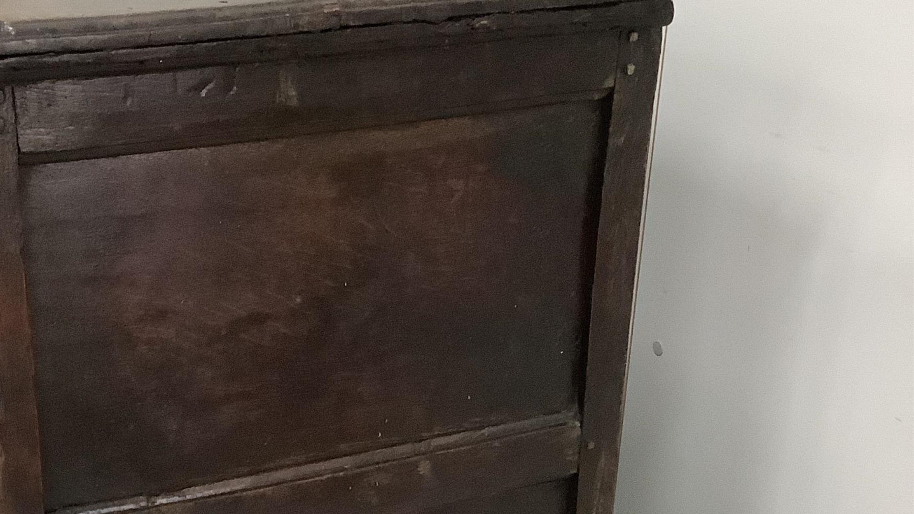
Question: How long is the recessed side panel at (x=307, y=297) from one end to the other? Tell me briefly.
Answer: Looks like 0.45 meters.

